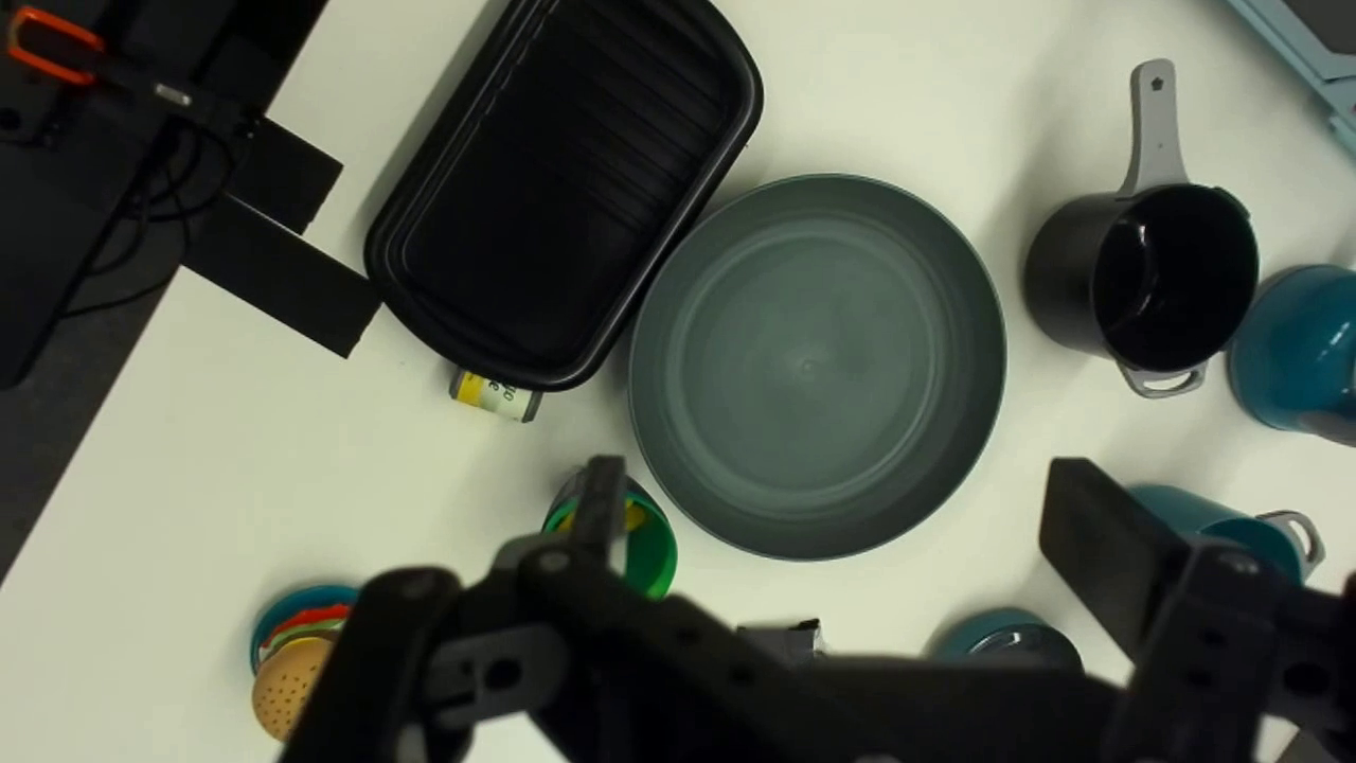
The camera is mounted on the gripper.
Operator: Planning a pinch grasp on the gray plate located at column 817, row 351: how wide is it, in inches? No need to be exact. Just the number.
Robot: 10
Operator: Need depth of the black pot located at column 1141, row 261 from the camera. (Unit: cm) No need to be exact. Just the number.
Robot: 55
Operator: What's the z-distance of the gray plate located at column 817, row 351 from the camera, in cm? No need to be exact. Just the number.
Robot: 53
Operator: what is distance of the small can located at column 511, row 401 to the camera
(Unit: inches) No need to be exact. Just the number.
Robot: 19
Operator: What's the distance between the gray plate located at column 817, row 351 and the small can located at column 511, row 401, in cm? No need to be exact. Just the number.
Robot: 21
